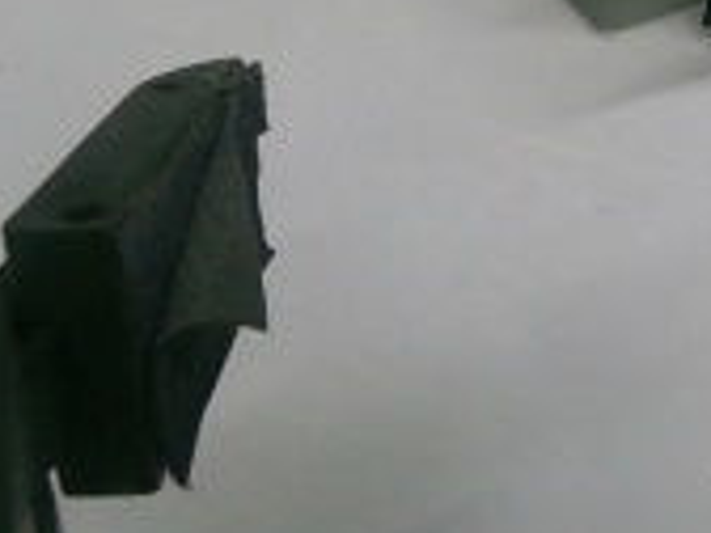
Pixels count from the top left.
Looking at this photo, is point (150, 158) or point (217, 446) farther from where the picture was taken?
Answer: Point (217, 446)
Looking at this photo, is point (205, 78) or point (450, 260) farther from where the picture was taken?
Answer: Point (450, 260)
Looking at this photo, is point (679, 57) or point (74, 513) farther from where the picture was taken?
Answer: Point (679, 57)
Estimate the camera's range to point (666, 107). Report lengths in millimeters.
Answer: 192 mm
